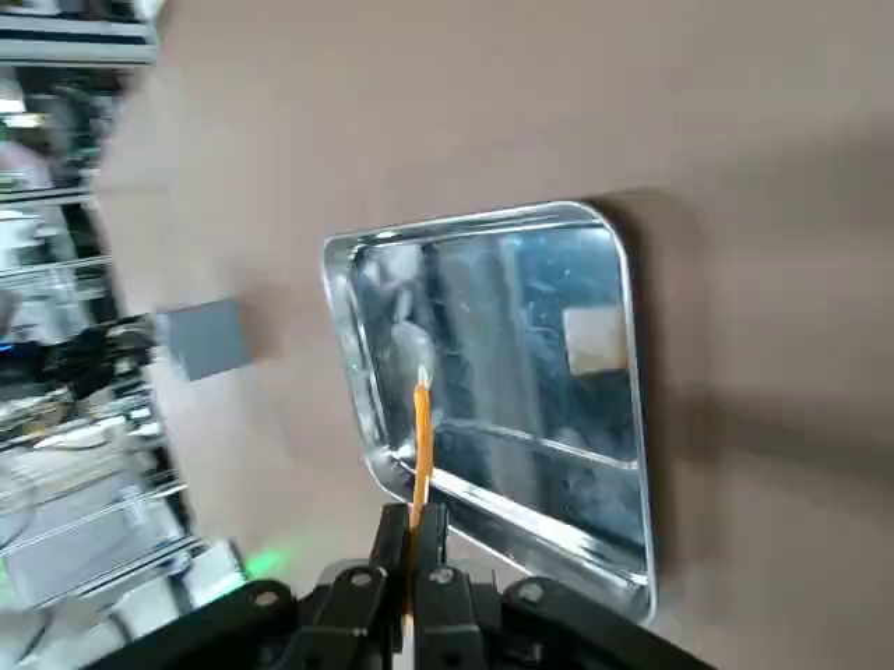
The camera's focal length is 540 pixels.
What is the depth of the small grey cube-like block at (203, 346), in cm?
68.7
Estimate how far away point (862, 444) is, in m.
0.17
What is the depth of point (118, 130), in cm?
100.7
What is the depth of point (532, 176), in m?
0.25
